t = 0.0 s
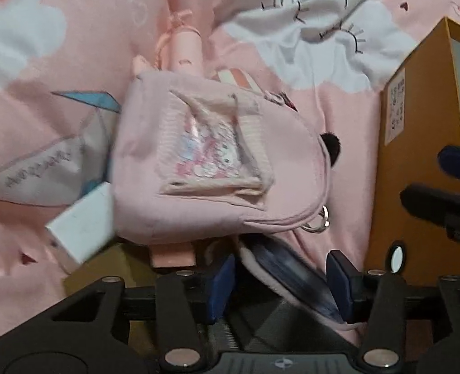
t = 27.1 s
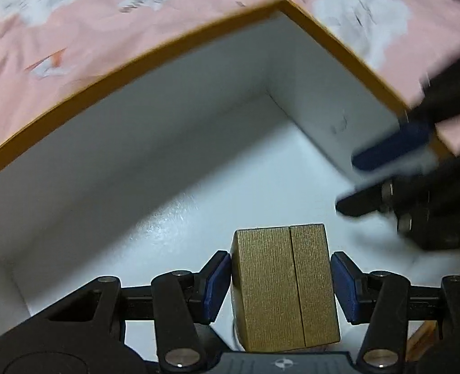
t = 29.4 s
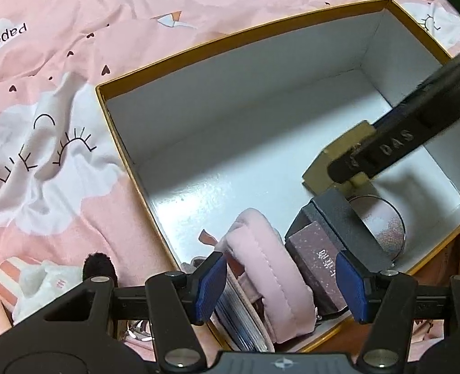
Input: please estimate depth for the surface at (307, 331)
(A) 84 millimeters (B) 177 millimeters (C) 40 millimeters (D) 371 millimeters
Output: (B) 177 millimeters
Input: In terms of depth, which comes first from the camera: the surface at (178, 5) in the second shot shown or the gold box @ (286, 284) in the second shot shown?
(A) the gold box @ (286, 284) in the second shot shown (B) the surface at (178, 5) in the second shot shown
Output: (A) the gold box @ (286, 284) in the second shot shown
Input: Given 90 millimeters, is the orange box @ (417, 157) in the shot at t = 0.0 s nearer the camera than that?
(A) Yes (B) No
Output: (B) No
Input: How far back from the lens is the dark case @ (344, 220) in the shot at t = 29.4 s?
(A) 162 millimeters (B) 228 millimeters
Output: (B) 228 millimeters
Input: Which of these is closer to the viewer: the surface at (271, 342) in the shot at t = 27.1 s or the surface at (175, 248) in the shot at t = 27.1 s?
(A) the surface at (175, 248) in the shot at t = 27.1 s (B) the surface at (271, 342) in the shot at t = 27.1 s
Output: (B) the surface at (271, 342) in the shot at t = 27.1 s
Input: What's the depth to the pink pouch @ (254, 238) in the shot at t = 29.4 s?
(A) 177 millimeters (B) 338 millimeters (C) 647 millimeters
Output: (A) 177 millimeters
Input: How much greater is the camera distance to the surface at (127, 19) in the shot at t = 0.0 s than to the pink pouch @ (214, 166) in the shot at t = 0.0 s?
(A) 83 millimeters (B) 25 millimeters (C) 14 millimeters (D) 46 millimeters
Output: (D) 46 millimeters
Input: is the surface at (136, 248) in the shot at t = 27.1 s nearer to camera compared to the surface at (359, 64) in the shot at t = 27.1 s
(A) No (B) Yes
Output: (A) No
